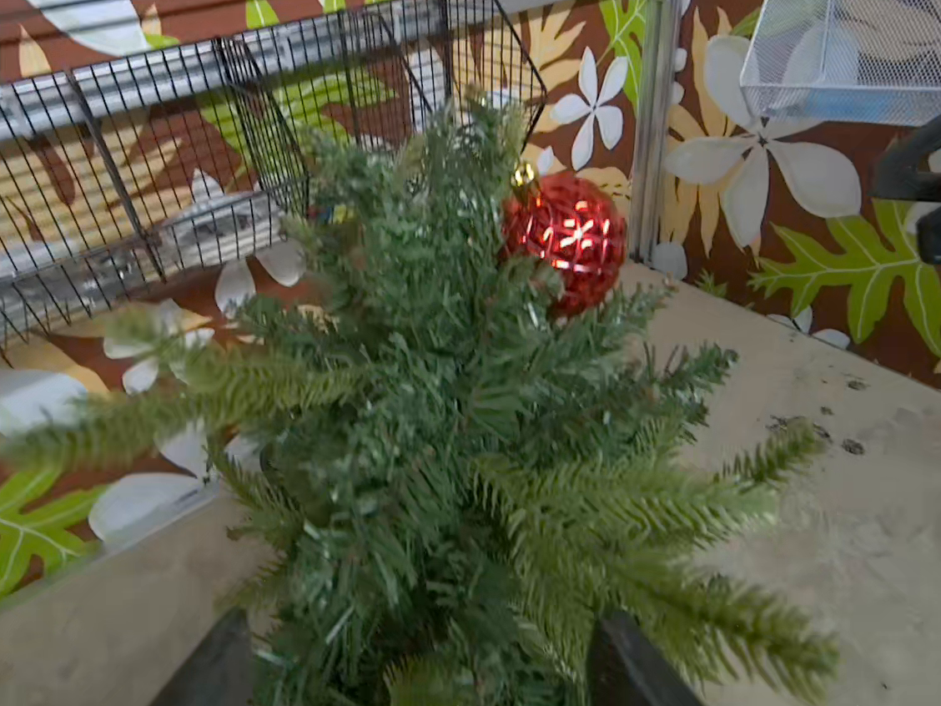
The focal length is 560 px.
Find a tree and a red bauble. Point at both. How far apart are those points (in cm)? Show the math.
Tree: at (473, 500), depth: about 22.7 cm
Red bauble: at (562, 218), depth: about 20.9 cm
Gap across the image: about 10.8 cm
Depth gap = 22.7 - 20.9 = 1.8 cm
Distance = sqrt(gap across the image^2 + depth gap^2) = sqrt(10.8^2 + 1.8^2) = 10.9 cm
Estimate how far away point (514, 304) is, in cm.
19.7
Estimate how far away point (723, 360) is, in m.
0.248
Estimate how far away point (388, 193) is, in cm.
18.5
